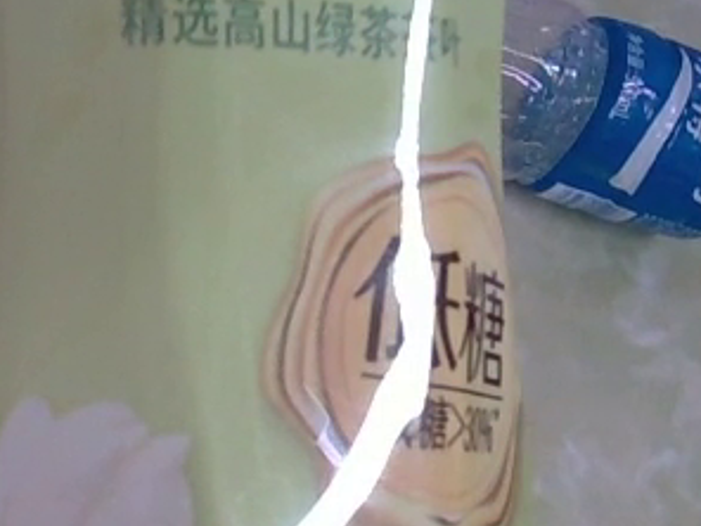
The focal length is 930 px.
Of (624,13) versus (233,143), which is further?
(624,13)

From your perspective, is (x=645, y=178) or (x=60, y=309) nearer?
(x=60, y=309)

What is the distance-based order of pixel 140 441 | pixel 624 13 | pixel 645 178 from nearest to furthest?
pixel 140 441, pixel 645 178, pixel 624 13

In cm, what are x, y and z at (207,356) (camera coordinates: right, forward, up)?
(-0.9, 6.1, -0.6)

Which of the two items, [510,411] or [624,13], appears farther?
[624,13]

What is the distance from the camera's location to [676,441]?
343mm

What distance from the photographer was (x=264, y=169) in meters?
0.063

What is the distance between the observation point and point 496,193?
76 millimetres

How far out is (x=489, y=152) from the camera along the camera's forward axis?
0.244ft

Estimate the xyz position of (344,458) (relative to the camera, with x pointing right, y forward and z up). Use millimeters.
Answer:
(0, 63, -13)

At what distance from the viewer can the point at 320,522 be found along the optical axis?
0.204 ft

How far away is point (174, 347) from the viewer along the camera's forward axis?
60 mm

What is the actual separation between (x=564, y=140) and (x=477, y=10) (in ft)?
0.873

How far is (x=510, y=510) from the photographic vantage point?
73mm

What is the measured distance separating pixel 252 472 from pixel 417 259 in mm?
19

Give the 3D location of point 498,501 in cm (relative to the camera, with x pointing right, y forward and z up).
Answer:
(1.1, 7.1, -1.8)

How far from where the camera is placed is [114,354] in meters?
0.060

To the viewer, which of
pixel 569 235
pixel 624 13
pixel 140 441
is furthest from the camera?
pixel 624 13

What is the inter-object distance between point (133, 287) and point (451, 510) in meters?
0.028

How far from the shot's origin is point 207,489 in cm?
6.0

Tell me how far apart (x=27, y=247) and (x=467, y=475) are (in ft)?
0.116
